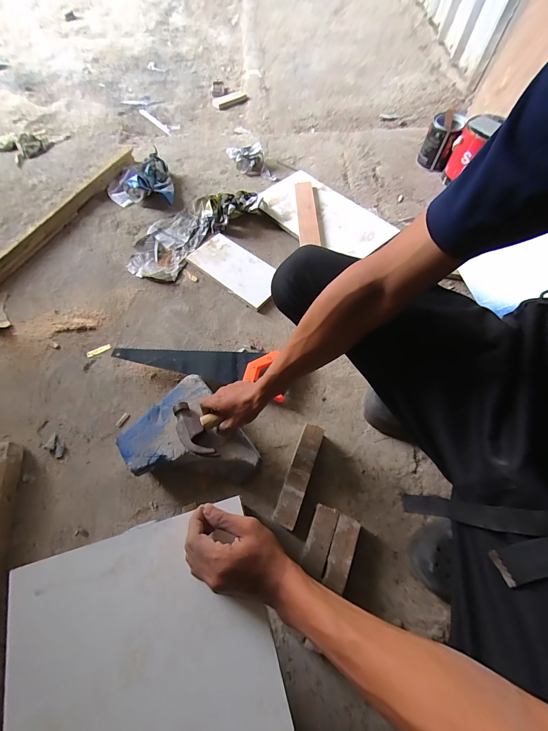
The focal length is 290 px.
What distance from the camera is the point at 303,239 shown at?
2.669 feet

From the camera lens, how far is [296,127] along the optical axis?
1.262 m

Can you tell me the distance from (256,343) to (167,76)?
1532 mm

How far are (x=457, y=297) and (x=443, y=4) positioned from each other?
95.15 inches

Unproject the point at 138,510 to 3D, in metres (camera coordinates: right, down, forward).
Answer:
(-0.266, 0.284, 0.574)

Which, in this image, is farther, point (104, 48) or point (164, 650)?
point (104, 48)

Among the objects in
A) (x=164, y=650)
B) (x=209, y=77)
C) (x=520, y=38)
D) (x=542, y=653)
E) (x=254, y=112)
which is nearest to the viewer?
(x=542, y=653)

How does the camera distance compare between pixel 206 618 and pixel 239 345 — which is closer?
pixel 206 618

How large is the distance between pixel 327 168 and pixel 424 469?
3.344 feet

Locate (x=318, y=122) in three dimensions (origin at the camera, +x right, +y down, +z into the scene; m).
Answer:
(0.194, -1.050, 1.261)

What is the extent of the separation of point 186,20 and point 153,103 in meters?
0.974

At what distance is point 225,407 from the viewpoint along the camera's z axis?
1.642ft

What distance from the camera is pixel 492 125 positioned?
86.2cm

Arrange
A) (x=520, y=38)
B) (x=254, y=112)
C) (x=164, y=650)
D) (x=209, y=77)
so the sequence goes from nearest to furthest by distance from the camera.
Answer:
(x=164, y=650) → (x=520, y=38) → (x=254, y=112) → (x=209, y=77)

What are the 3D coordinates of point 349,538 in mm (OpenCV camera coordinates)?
(133, 306, 516)

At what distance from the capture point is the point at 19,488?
23.15 inches

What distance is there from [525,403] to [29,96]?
199.5 centimetres

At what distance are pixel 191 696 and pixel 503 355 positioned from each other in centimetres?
51.9

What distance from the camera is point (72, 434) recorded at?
63.4 cm

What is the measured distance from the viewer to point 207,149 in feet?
3.566

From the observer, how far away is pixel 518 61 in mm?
947

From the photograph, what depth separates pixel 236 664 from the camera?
31.6 centimetres

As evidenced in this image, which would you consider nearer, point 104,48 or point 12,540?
point 12,540
